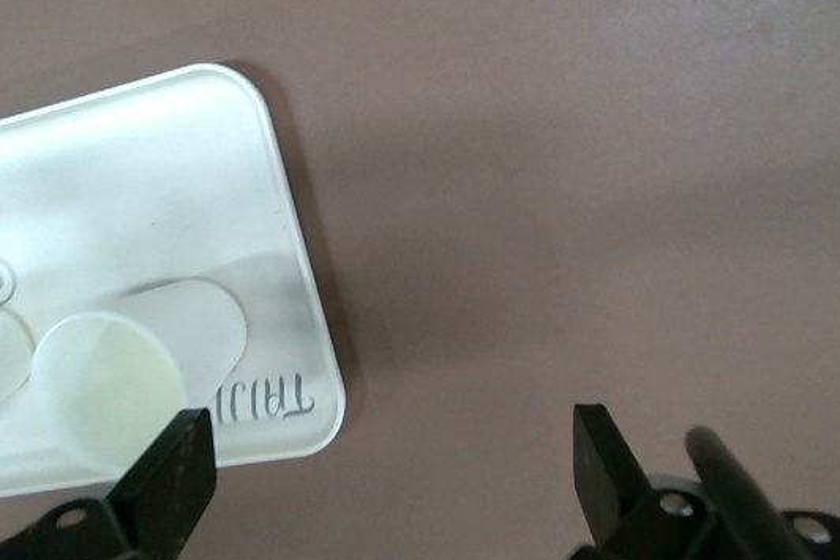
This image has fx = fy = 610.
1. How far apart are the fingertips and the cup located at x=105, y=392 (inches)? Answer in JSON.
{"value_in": 7.2}
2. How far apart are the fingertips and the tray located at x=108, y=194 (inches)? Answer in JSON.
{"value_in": 10.0}
